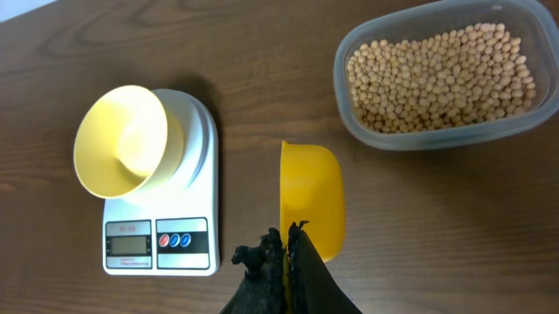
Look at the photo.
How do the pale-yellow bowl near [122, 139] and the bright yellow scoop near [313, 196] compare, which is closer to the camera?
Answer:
That's the bright yellow scoop.
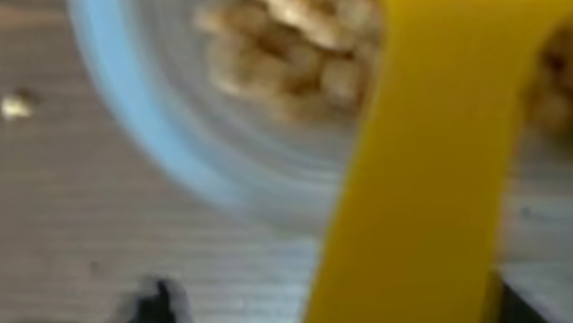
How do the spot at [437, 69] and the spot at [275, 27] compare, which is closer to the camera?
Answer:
That's the spot at [437, 69].
